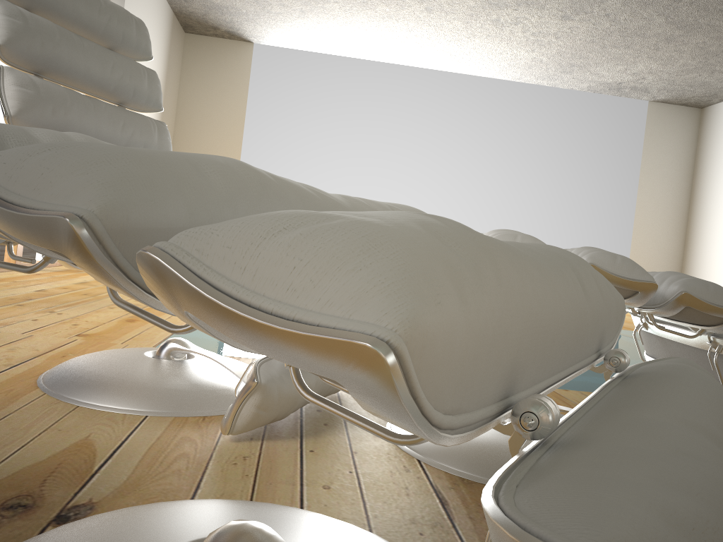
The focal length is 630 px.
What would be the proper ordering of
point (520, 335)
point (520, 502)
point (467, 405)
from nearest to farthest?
point (520, 502) → point (467, 405) → point (520, 335)

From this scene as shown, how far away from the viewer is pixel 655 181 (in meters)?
7.29

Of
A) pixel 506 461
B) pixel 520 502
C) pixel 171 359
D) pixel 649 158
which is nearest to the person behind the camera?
pixel 520 502

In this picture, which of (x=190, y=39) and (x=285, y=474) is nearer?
(x=285, y=474)

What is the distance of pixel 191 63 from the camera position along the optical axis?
677 centimetres

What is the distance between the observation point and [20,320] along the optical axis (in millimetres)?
2084

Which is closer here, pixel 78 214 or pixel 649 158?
pixel 78 214

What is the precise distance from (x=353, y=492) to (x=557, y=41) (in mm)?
5577

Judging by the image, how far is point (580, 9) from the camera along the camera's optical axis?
16.3ft

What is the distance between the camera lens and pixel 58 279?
3477 millimetres

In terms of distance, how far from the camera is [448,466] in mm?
1106

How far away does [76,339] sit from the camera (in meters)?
1.87

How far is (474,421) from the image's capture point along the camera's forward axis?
27 centimetres

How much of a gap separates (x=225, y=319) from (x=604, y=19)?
5.61m

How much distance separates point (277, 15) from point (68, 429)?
5.45m

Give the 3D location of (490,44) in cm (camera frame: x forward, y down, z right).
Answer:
(601, -199, 124)

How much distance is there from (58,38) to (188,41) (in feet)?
18.8

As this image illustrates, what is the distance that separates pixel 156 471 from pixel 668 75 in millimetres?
6660

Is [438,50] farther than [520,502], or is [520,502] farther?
[438,50]

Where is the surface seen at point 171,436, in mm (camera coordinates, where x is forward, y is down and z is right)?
(1112, 328, -338)

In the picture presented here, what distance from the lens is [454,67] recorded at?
6.85 metres

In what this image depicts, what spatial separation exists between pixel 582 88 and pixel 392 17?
267cm

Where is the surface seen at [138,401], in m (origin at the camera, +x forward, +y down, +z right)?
(1.24, 0.30, -0.44)
